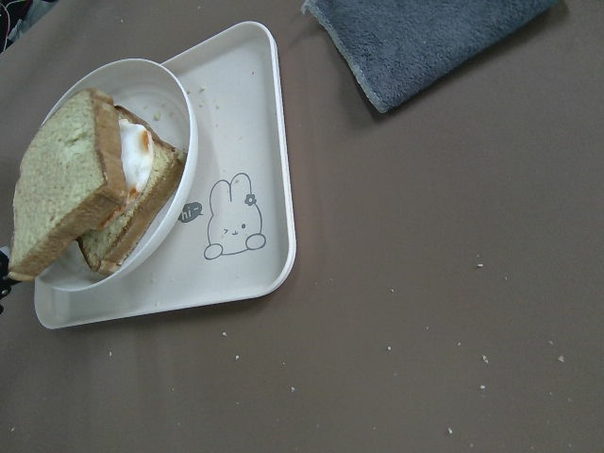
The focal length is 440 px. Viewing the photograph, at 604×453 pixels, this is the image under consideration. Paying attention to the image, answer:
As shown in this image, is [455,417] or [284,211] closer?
[455,417]

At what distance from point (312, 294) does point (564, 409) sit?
0.154 m

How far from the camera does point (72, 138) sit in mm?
337

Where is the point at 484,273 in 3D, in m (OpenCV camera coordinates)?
(0.101, 0.027, 0.244)

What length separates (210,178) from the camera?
359 millimetres

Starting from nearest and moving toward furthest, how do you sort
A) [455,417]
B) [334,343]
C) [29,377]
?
[455,417], [334,343], [29,377]

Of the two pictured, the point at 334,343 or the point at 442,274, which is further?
the point at 334,343

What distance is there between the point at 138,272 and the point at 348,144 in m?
0.218

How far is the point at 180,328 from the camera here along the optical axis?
1.155 feet

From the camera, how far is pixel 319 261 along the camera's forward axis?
0.298m

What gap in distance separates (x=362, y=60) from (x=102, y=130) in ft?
0.650

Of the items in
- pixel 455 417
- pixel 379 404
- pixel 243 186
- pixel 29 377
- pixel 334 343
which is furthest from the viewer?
pixel 29 377

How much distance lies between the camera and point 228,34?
0.364m

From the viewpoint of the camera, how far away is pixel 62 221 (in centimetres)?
32.3

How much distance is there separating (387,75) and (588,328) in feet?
0.602

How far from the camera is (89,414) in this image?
1.284 ft

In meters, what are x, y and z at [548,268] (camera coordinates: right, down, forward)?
(0.129, 0.023, 0.229)

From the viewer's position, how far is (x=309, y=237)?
1.000 feet

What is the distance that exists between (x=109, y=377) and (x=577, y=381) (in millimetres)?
357

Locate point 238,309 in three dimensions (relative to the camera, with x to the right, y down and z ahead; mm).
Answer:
(-48, 63, 326)

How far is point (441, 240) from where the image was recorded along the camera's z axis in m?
0.259

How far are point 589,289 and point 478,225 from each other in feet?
0.205
